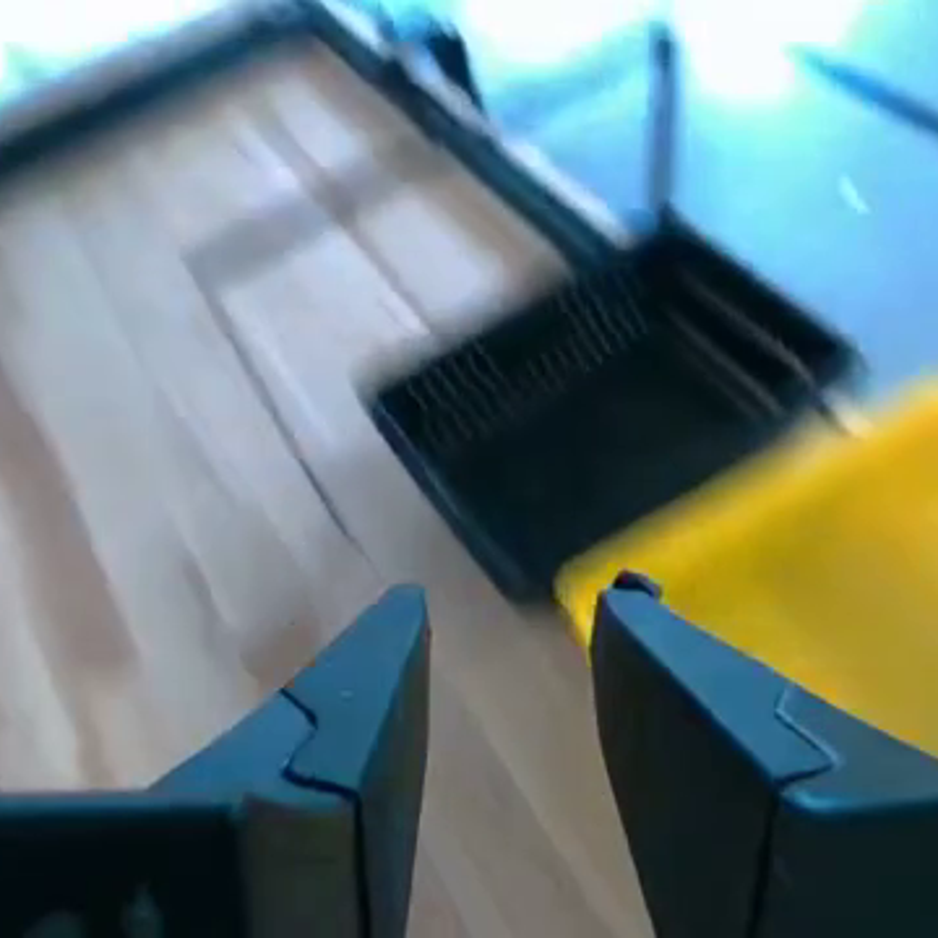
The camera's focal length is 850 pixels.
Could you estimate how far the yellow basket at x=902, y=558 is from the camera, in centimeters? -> 31.5 centimeters.
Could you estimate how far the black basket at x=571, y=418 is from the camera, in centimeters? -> 37.9 centimeters.
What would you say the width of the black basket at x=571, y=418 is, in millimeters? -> About 103 millimeters across.
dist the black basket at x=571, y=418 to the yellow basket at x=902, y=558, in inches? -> It comes to 5.6 inches.
